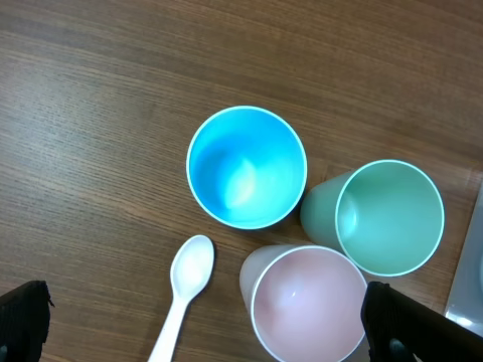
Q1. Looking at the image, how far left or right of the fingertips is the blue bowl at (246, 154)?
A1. 3cm to the right.

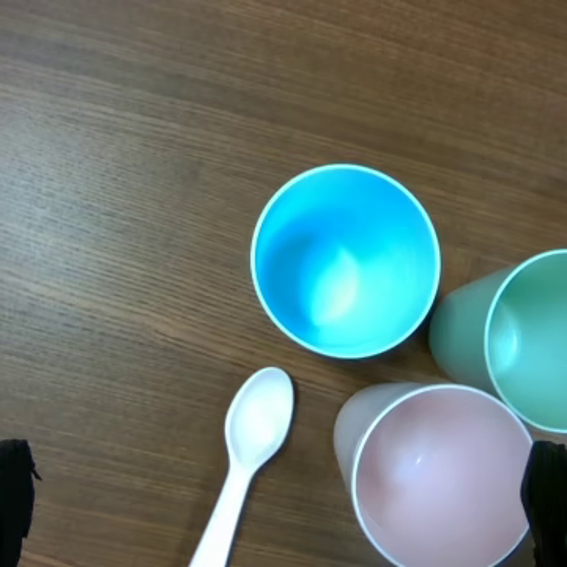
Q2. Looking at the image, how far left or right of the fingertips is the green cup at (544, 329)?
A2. 14cm to the right.

